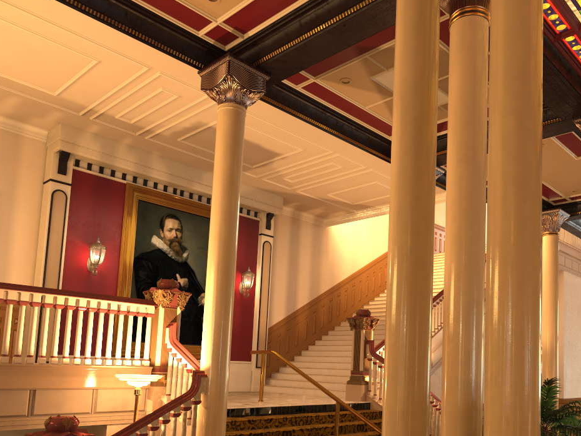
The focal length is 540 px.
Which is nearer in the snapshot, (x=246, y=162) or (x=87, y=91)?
(x=87, y=91)

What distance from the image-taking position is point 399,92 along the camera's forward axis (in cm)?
438

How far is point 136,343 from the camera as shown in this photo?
23.6 feet

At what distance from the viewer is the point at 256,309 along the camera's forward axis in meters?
13.1

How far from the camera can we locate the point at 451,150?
4896 mm

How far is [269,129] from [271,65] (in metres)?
2.83

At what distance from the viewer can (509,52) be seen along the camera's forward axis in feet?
12.3

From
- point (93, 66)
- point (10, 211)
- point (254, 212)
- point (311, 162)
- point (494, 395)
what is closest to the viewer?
point (494, 395)

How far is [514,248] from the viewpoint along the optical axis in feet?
11.1

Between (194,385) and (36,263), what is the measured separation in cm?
534

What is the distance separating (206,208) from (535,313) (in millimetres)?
9970

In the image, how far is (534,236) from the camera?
3.39m

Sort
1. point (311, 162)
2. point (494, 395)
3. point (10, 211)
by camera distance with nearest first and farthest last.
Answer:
1. point (494, 395)
2. point (10, 211)
3. point (311, 162)

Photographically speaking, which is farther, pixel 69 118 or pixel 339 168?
pixel 339 168

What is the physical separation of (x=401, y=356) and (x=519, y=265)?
3.44ft

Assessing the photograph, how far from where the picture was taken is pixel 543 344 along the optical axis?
1160 centimetres

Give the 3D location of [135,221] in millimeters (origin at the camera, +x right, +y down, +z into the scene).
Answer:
(-3117, 110, 11409)

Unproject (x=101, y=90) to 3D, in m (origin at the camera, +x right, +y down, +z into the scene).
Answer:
(-2.93, -1.91, 9.15)

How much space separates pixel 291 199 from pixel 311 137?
3819mm

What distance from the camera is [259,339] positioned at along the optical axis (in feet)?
42.3

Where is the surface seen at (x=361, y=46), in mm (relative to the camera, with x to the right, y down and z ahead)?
(874, -2130, 7297)

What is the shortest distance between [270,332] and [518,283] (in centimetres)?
1076
